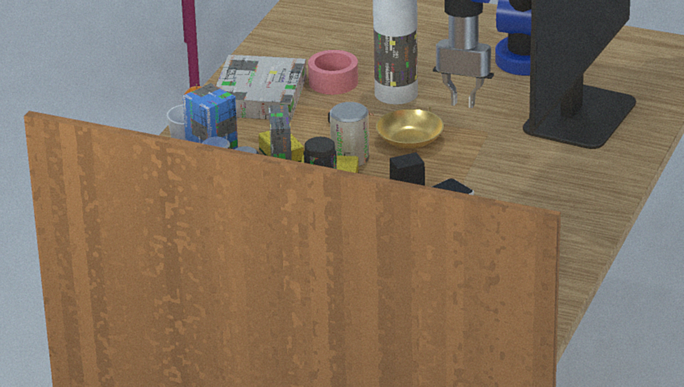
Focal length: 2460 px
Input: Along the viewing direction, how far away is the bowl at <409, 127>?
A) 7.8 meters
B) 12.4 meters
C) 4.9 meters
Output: C)
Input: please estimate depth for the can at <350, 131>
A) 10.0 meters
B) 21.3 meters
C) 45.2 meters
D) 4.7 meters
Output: D)
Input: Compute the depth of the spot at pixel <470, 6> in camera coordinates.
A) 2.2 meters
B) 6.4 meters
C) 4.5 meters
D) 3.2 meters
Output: C)
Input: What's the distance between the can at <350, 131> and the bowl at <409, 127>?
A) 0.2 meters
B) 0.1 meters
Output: A)
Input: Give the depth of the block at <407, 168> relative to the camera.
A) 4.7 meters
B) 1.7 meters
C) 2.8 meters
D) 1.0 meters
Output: A)
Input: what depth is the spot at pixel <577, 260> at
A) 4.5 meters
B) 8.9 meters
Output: A)
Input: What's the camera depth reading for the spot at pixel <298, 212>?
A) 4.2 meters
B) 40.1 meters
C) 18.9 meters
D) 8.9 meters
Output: A)
